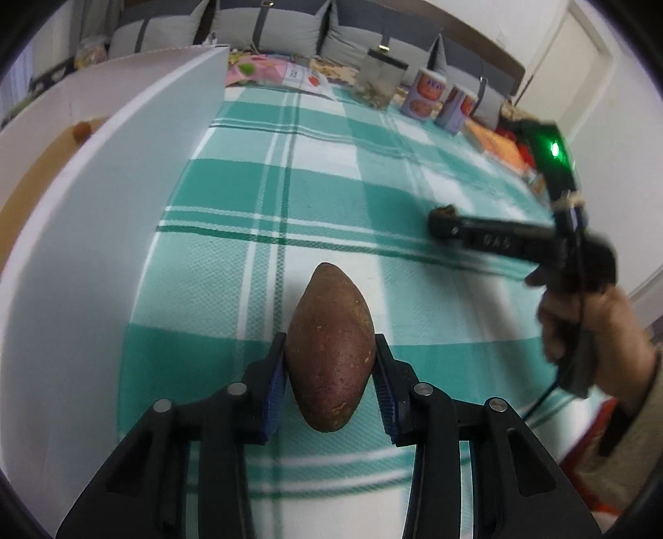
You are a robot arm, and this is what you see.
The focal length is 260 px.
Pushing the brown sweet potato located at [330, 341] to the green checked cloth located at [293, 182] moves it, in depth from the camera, farther
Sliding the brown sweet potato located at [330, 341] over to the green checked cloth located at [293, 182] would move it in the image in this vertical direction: up.
